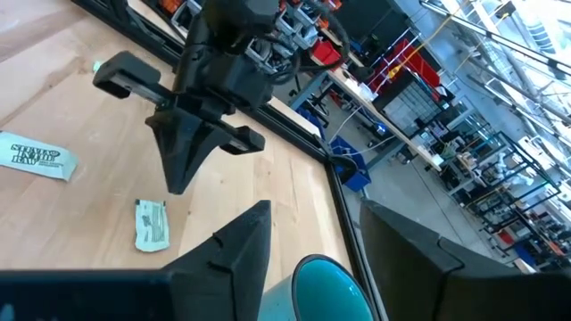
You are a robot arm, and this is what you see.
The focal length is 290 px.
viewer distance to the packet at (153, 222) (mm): 301
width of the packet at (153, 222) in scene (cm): 3.1
